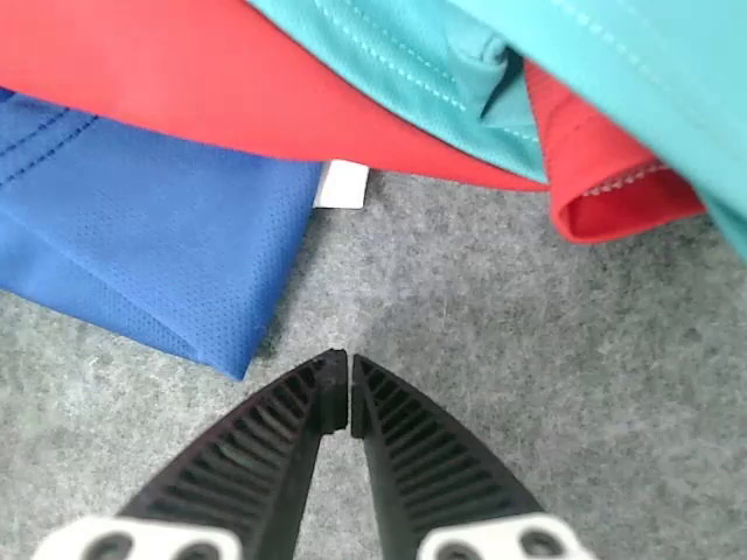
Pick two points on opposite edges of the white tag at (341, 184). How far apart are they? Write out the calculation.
Physical size ~ 1.2 cm
Edges: (319, 182), (364, 188)
Apparent size = sqrt((364 - 319)**2 + (188 - 182)**2) = 45 px
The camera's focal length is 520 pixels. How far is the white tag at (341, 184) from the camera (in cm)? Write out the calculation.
Depth = focal length * physical size / apparent size = 520 * 1.2 / 45 = 13.9 cm
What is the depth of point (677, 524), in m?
0.124
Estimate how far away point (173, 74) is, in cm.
11.9
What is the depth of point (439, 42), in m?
0.119
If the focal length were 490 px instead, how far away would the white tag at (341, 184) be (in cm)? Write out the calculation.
Depth = focal length * physical size / apparent size = 490 * 1.2 / 45 = 13.1 cm
